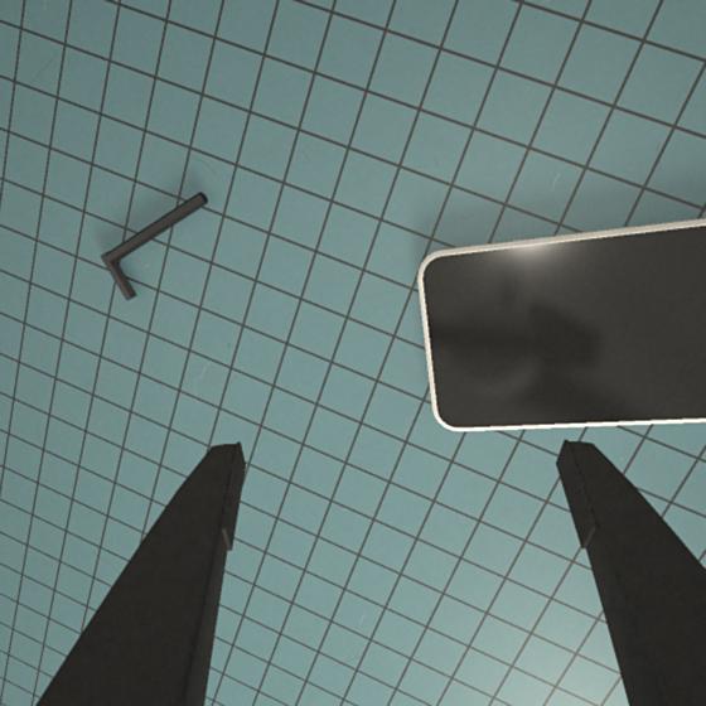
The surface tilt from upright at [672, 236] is 89 degrees.
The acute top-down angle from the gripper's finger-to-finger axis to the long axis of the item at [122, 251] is 28 degrees.
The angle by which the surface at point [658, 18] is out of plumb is 90 degrees.
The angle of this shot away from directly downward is 21 degrees.
